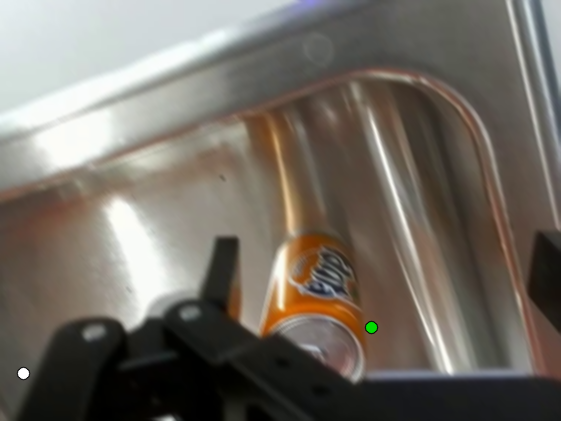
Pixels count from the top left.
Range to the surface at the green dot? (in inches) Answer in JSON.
{"answer_in": 14.7}
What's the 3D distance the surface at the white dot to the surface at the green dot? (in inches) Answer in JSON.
{"answer_in": 10.0}
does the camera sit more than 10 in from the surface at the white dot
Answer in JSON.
{"answer": true}
